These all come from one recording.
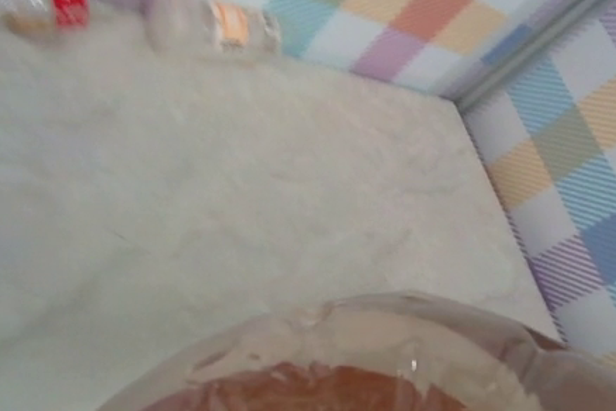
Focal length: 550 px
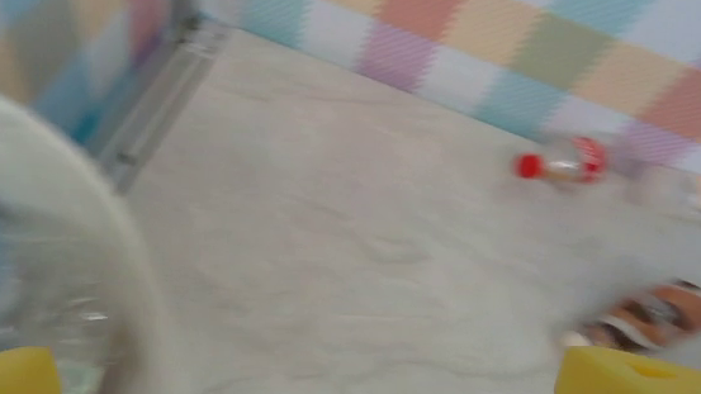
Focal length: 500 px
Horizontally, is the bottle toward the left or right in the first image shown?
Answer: left
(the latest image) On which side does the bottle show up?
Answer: right
